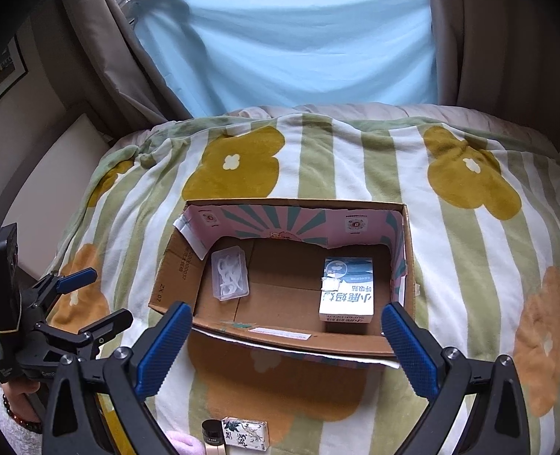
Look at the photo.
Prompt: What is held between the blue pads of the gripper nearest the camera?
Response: Nothing, the jaws are open

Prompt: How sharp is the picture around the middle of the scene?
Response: The middle of the scene is in clear focus, with little visible blur.

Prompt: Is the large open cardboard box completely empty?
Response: No, it isn't

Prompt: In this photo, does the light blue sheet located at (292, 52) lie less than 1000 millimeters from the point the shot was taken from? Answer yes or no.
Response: Yes.

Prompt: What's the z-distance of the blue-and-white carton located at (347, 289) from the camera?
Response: Approximately 264 millimeters.

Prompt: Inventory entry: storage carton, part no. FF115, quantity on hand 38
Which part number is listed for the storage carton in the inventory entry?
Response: FF115

